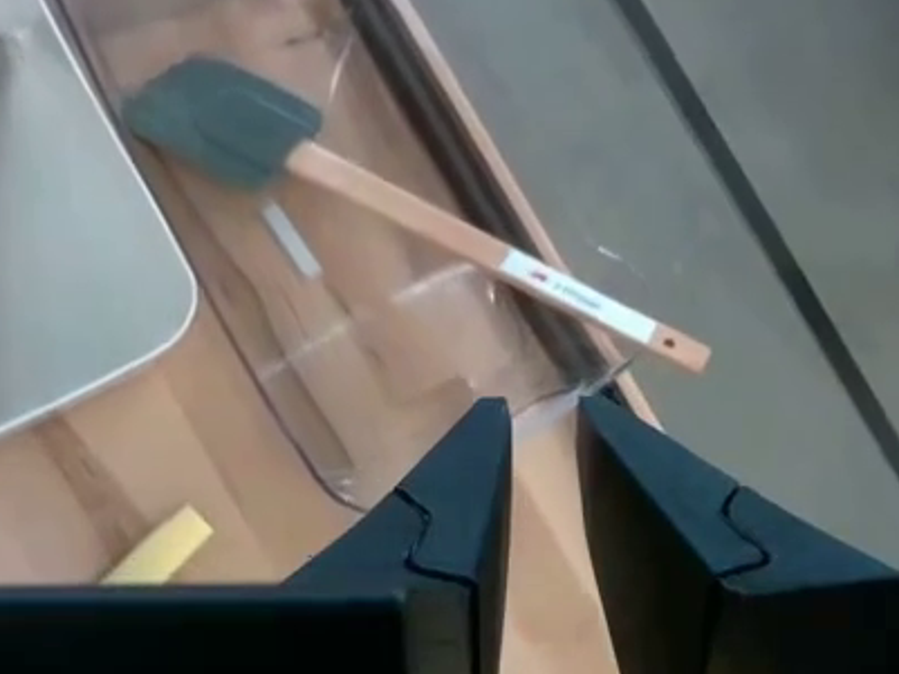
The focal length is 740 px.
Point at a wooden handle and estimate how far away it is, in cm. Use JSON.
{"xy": [314, 162], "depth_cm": 35.0}
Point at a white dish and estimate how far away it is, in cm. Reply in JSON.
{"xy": [75, 289], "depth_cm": 33.3}
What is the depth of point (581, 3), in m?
1.623
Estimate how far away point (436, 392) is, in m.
0.391
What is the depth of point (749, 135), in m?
1.728
